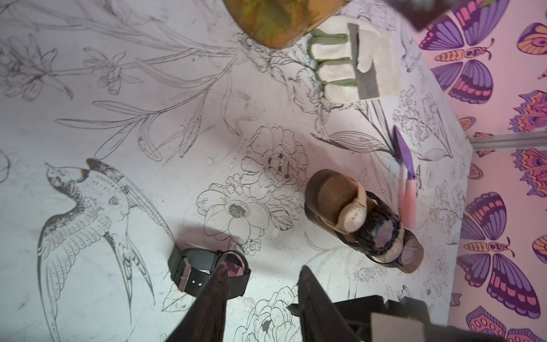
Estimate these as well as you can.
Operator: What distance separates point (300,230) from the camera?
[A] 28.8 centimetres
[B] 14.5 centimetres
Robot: A
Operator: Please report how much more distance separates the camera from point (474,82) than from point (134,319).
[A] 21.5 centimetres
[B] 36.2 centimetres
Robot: B
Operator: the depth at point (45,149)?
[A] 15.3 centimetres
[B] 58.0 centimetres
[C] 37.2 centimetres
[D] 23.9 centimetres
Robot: A
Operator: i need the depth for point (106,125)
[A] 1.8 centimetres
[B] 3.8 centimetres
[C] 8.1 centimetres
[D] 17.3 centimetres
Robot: D
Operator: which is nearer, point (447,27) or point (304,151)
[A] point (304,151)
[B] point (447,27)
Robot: A
